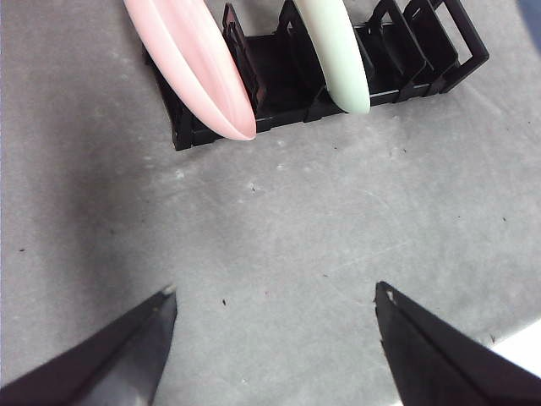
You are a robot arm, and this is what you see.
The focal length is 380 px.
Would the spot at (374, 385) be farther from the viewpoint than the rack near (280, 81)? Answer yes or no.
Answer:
No.
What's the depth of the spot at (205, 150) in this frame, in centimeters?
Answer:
About 41.3 cm.
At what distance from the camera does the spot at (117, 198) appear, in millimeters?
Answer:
About 369 mm.
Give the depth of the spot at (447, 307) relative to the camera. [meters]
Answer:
About 0.441 m.
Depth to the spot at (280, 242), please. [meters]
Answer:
About 0.405 m.
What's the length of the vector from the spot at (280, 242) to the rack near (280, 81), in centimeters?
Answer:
About 19.4 cm.
